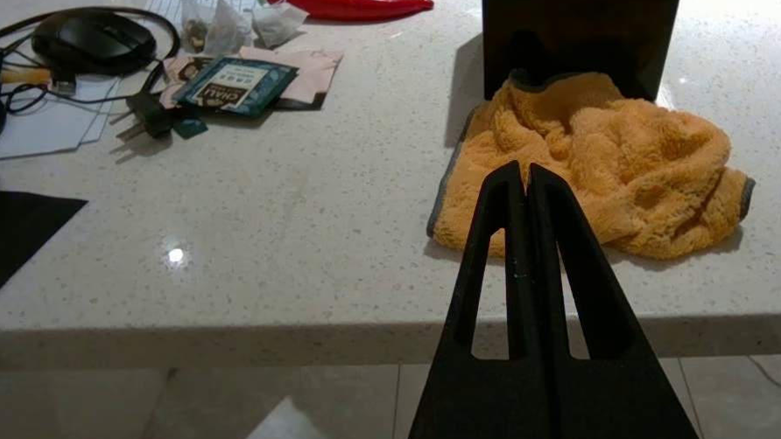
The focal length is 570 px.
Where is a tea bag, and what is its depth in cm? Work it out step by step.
Pixel: (277, 22)
Endpoints: (256, 32), (302, 9)
Span in pixels = √((302 - 256)² + (32 - 9)²) = 51 px
Real span ≈ 4.9 cm
Depth = focal length · real span / span in pixels = 570 · 4.9 / 51 = 54.8 cm
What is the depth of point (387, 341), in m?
0.307
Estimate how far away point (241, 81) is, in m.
0.447
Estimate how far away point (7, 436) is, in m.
0.853
